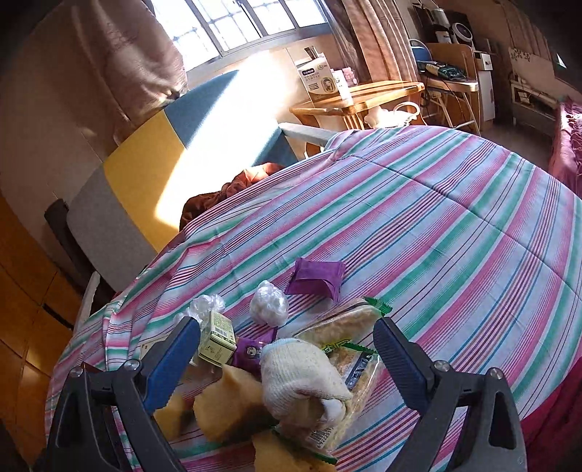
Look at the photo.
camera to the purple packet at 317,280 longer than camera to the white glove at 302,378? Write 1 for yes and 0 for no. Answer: 1
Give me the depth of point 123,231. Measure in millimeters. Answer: Estimated at 815 mm.
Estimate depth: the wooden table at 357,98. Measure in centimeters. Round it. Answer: I'd estimate 71 cm.
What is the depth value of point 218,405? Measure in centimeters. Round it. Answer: 16 cm or so.
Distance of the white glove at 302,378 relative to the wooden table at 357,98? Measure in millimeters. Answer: I get 961 mm.
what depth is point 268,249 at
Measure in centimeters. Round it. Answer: The depth is 35 cm.
